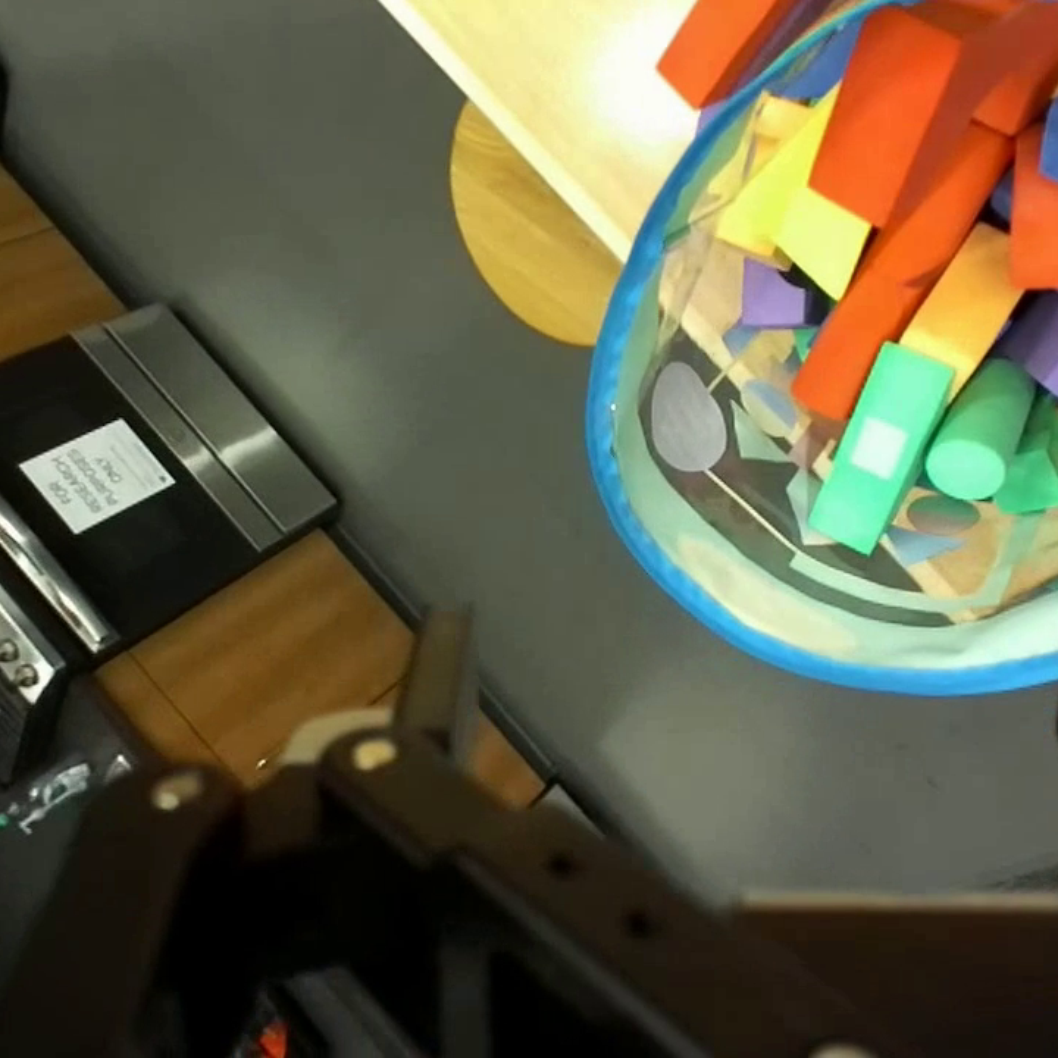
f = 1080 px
- If the camera pans left, will the green rectangular block at x=908, y=384 drift toward the middle of the frame? Format: JSON
- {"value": "no"}
- If this photo were rotated 180 degrees, would the Imaginarium block bag at x=1014, y=365 end up left of centre? Format: JSON
- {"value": "yes"}
